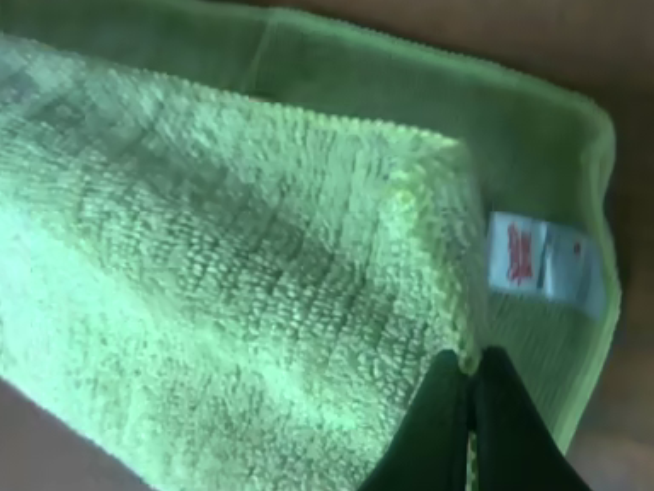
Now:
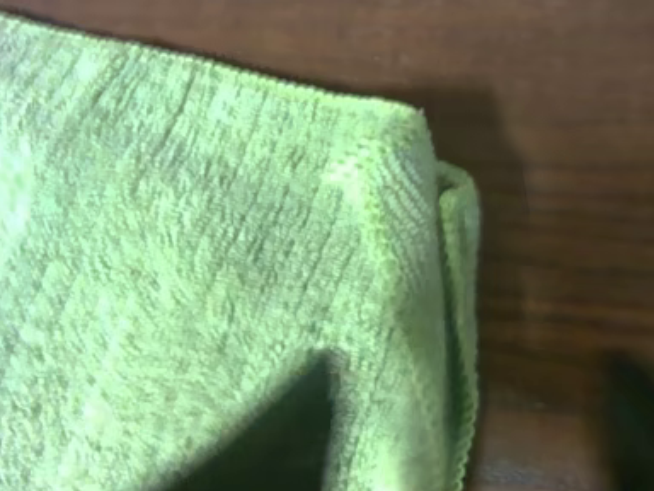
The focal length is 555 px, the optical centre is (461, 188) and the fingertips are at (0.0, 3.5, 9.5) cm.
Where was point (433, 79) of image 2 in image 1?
[603, 49]
